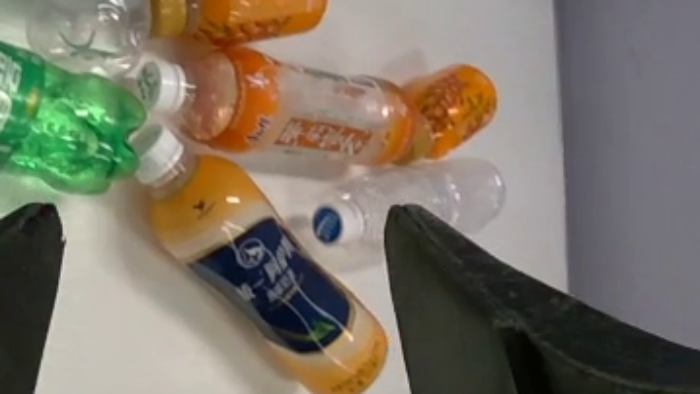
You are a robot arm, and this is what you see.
Question: How far must I push the gripper forward so the fingertips line up with the Pepsi bottle located at <92, 4>? A rough figure will do.
Answer: ~20 cm

Question: After a 8 cm push forward along its pointing axis, is the end effector still shy of the dark blue label located at <266, 274>? Return a boolean.
Answer: true

Question: Is the target, the Pepsi bottle located at <92, 4>, left or right of where the fingers are?
Answer: left

